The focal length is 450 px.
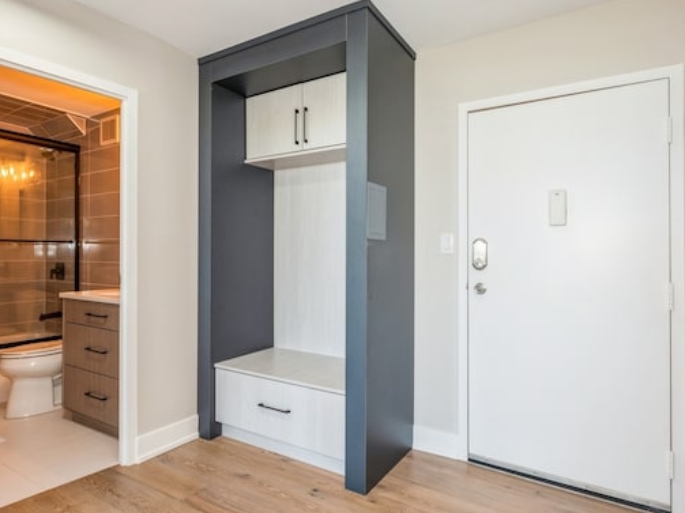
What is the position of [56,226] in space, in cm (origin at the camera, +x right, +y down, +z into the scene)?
(-254, -26, 397)

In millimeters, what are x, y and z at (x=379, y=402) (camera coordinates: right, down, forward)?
(186, 742, 2283)

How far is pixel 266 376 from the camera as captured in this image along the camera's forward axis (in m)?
2.56

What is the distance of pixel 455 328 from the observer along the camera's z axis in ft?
8.35

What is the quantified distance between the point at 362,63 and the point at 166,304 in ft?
5.60

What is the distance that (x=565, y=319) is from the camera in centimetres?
224

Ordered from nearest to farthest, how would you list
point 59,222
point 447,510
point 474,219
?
point 447,510 → point 474,219 → point 59,222

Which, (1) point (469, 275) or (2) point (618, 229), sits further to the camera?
(1) point (469, 275)

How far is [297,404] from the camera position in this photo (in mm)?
2442

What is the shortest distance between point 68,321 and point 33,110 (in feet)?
6.23

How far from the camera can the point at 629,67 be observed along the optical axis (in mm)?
2116

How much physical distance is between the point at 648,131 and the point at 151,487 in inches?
113

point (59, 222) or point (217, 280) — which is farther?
point (59, 222)

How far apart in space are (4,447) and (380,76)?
297 centimetres

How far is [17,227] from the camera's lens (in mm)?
3911

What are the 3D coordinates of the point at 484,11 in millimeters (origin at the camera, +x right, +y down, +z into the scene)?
(692, -1198, 2252)

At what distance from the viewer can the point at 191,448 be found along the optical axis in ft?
8.61

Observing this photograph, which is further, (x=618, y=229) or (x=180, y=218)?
(x=180, y=218)

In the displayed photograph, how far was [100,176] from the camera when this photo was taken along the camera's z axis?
3.72 metres

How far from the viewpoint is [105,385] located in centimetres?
272

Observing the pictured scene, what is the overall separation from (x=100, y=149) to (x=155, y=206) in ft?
5.24

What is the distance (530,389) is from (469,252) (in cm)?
78

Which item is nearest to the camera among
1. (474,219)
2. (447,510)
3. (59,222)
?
(447,510)
